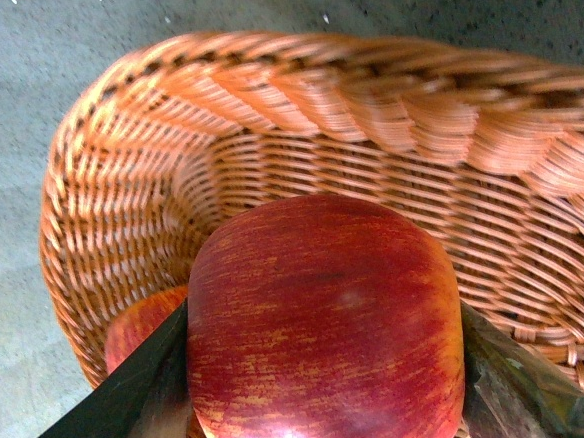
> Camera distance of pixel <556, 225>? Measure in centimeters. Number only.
16
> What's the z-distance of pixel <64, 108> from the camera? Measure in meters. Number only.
0.30
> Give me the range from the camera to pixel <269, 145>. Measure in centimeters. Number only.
20
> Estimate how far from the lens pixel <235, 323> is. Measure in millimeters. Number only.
75
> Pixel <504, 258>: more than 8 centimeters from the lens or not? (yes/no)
yes
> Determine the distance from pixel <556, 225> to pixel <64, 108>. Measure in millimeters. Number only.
321
